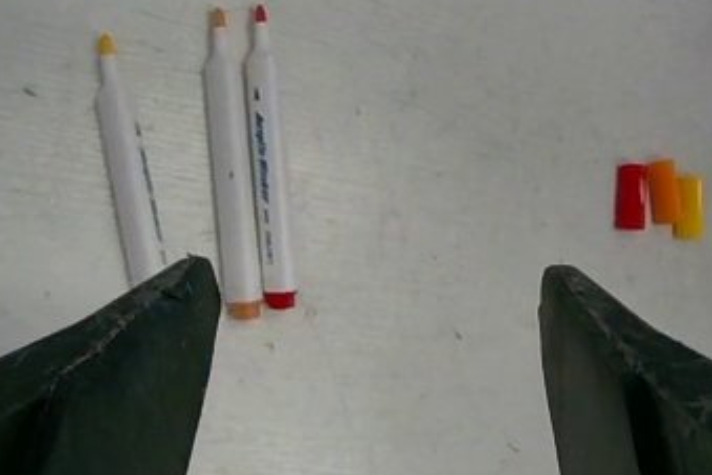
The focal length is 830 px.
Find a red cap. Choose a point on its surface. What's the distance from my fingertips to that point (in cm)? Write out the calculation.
Where the fingertips would meet: pixel (374, 281), depth ~ 14.9 cm
Red cap: pixel (633, 175), depth ~ 38.2 cm
Forward = object depth - fingertip depth = 38.2 - 14.9 = 23.3 cm
Right of the fingertips ~ 11.1 cm
Down from the fingertips ~ -2.3 cm
Total distance = sqrt(forward**2 + right**2 + down**2) = sqrt(23.3**2 + 11.1**2 + (-2.3)**2) = 25.9 cm
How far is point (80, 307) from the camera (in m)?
0.279
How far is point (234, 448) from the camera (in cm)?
30.1
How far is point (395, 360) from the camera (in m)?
0.332
